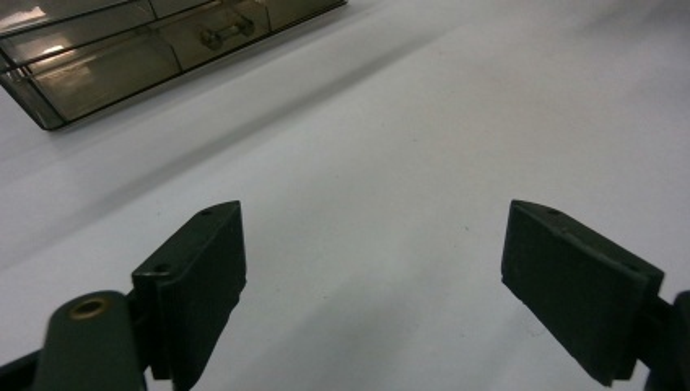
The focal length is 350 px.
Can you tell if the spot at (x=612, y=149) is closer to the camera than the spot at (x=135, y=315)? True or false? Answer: False.
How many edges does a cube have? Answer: Twelve edges
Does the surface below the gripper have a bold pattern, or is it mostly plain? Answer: It is mostly plain, with just soft shadows and a few tiny dark specks.
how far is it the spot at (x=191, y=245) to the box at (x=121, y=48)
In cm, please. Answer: About 18.3 centimeters.
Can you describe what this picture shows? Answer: Two dark gripper jaws are held open over a pale, mostly empty surface, with part of a see-through, smoky container with compartments at the top left.
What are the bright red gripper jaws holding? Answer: The jaws are a very dark colour, not bright red, and they aren't holding anything.
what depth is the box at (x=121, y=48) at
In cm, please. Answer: About 19.7 centimeters.
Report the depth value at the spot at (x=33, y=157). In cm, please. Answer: About 18.6 centimeters.
